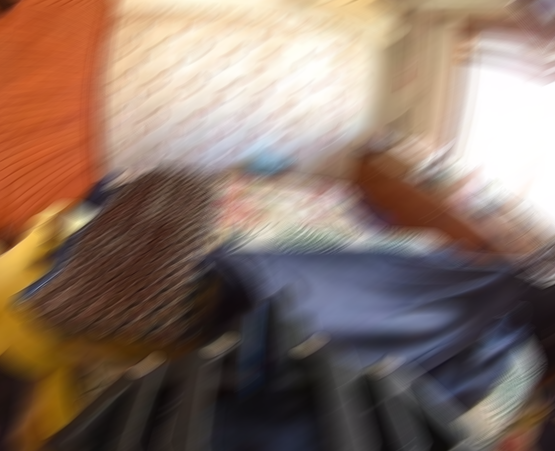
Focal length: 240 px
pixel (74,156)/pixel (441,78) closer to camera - Pixel (74,156)
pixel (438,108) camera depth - 5.2 ft
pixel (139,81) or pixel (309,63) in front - Pixel (139,81)
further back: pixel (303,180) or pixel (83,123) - Pixel (303,180)
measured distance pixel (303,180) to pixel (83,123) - 5.9 ft
